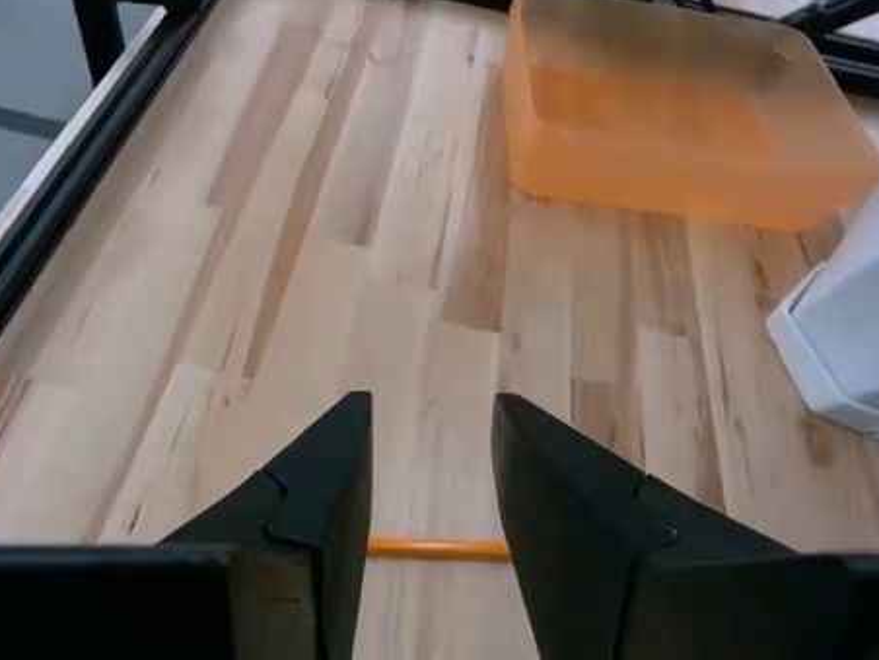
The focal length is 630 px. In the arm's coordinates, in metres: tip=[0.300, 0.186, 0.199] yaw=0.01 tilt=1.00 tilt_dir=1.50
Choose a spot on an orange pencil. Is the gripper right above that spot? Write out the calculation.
Orange pencil: at (434, 550)
Going straight down, the gripper lands at: (357, 645)
Error right in the picture ≈ 0.036 m
Error up in the picture ≈ 0.043 m
Picture right, in the arm's axes = (cos(yaw), sin(yaw)) = (cos(0.01), sin(0.01)) = (1.000, 0.010)
Picture up, in the arm's axes = (-sin(yaw), cos(yaw)) = (-0.010, 1.000)
Move = error right × picture right + error up × picture up = 0.036 × (1.000, 0.010) + 0.043 × (-0.010, 1.000) = (0.036, 0.043) m
Goal = tip + move = (0.300, 0.186) + (0.036, 0.043) = (0.336, 0.229) m
Length of the move = √(0.036² + 0.043²) = 0.056 m
Lined up (within 0.02 m)? 0.056 ≥ 0.02, so no
